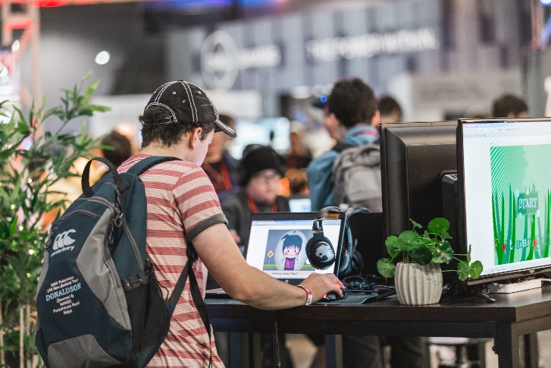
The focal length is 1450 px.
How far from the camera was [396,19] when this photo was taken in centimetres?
2233

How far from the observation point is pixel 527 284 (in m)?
4.26

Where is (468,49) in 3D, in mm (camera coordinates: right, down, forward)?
(2808, -1957, 21221)

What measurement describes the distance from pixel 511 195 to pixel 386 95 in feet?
21.9

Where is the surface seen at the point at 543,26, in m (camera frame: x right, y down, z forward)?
(1.75, -1.03, 9.53)

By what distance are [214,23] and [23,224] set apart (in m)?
22.0

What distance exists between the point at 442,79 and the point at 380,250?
1456 cm

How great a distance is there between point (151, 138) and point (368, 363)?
2.30m

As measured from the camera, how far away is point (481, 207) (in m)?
3.96

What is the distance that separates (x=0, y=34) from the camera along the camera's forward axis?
51.8 ft

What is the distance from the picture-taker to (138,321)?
11.3 feet

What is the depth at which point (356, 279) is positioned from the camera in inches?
186

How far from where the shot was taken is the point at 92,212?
354cm

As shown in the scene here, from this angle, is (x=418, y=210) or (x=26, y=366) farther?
(x=26, y=366)

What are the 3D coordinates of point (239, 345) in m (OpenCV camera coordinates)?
(-0.11, 0.50, 4.53)

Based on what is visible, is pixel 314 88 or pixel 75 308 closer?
pixel 75 308

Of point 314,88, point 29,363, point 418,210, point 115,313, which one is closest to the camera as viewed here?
point 115,313

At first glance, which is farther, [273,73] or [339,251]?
[273,73]

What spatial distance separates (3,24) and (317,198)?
22.9ft

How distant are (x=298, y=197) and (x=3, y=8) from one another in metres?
4.57

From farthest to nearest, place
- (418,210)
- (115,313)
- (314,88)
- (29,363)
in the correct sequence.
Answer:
(314,88) > (29,363) > (418,210) > (115,313)

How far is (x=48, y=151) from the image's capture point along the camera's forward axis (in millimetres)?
6060

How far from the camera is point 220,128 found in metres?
4.11
